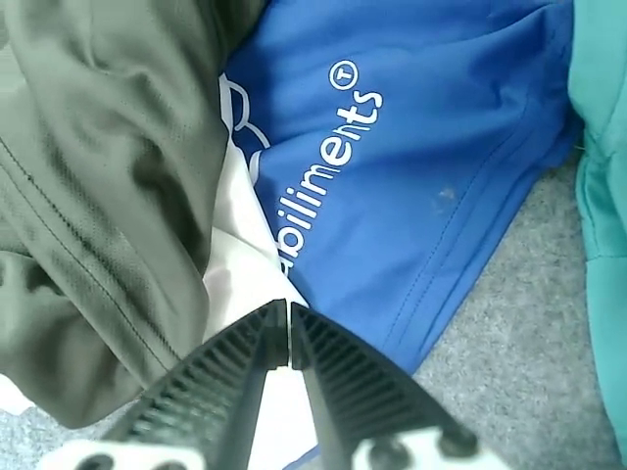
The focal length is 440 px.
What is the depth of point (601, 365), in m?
0.203
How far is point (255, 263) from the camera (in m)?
0.209
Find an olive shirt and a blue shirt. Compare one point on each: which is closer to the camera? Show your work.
Olive shirt: pixel (99, 176), depth ~ 16.1 cm
Blue shirt: pixel (421, 147), depth ~ 19.2 cm
Comparison: 16.1 < 19.2
Answer: olive shirt
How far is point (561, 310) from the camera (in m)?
0.203
